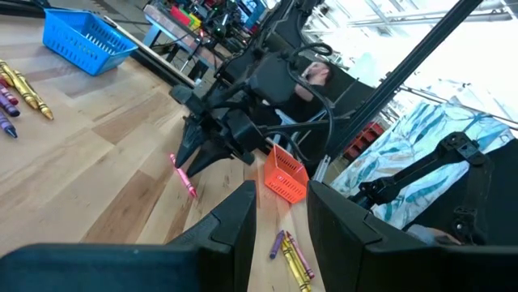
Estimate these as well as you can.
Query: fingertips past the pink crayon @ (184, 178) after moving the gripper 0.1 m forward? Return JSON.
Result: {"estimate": false}
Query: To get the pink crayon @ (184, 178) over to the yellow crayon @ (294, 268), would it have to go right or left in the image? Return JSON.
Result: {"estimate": "right"}
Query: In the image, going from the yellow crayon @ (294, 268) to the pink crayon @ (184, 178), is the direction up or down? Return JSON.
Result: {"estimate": "up"}
